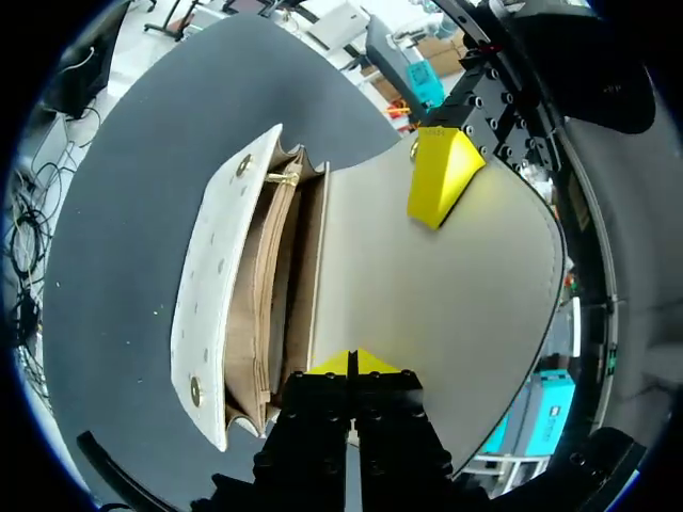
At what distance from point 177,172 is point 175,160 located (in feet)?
0.05

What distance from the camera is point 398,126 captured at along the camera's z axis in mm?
1259

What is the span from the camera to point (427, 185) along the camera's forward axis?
0.262 ft

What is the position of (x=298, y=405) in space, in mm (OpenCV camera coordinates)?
(-18, 45, 60)

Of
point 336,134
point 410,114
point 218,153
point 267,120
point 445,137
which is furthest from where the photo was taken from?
point 410,114

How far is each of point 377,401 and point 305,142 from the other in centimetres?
37.6

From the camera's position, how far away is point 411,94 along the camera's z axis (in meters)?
0.98

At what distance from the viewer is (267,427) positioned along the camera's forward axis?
221mm

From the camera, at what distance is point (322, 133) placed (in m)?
0.37

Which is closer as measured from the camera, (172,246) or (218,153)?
(172,246)

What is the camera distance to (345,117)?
42.7cm

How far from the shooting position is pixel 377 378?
7.9 centimetres

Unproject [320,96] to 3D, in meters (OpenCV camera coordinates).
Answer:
(-0.069, -0.349, 0.369)

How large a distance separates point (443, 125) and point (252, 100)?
0.33 metres

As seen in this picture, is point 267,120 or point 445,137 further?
point 267,120

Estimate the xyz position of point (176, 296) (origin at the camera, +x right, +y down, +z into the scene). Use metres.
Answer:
(-0.177, 0.031, 0.173)

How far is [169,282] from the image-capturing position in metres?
0.17

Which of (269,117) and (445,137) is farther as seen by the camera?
(269,117)

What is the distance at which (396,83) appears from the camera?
3.097 feet

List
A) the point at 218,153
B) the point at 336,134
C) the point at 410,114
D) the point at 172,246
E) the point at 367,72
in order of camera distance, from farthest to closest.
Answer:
the point at 367,72
the point at 410,114
the point at 336,134
the point at 218,153
the point at 172,246

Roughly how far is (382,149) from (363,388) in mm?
592

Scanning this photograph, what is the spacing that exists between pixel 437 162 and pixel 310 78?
1.529 feet

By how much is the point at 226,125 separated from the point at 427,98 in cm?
127.2
